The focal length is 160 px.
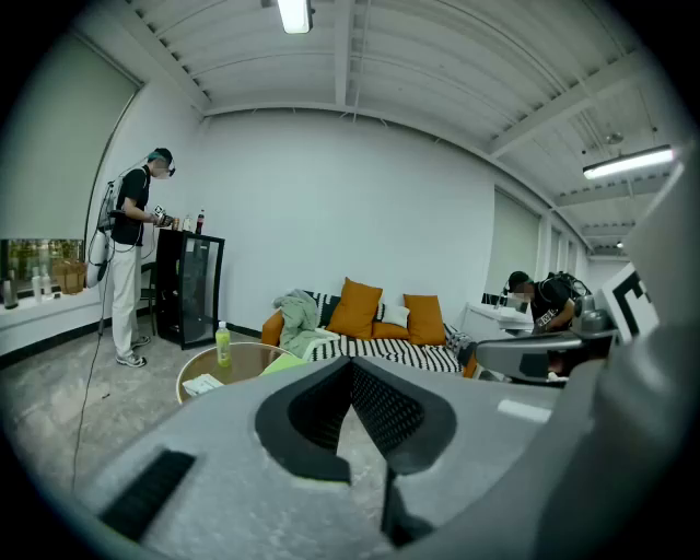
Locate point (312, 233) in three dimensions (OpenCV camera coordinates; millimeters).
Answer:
(-386, -430, 1625)

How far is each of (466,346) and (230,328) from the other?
8.011 ft

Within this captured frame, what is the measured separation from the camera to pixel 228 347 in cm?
62.7

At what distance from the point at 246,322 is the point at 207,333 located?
0.446 m

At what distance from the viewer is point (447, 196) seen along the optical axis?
1655 mm

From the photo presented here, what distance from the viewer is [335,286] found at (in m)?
1.668

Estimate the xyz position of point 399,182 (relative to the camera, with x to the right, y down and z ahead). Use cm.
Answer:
(53.7, -102.2, 162.2)

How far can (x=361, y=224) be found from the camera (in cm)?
164.0

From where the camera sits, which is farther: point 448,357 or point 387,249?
point 387,249

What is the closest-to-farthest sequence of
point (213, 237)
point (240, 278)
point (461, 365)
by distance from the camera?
point (461, 365)
point (213, 237)
point (240, 278)

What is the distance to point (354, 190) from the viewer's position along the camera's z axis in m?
1.611

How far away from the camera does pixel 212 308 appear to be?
132.5cm

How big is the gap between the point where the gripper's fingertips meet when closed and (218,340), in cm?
80.7

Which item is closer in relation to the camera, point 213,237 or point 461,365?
point 461,365

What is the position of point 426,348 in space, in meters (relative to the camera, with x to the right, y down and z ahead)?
(0.671, 0.646, 1.327)

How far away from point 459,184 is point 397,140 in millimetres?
914

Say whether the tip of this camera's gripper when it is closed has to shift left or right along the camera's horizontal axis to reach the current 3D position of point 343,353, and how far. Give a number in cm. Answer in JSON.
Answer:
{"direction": "left", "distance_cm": 5.3}

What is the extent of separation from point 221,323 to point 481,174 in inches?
117.01

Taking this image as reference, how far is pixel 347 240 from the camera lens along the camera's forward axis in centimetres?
164.5

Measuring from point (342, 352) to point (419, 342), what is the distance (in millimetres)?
748

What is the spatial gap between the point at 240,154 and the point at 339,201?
4.621ft

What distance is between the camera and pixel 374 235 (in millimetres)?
1654

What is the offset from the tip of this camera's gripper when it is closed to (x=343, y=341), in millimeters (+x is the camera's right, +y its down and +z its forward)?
(-60, 477, 1163)

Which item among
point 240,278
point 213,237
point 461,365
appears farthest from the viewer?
point 240,278

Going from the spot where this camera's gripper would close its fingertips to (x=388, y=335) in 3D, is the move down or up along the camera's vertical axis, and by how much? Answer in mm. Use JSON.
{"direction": "down", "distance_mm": 496}

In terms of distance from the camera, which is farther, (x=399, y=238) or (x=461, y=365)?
(x=399, y=238)

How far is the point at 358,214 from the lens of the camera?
5.353 feet
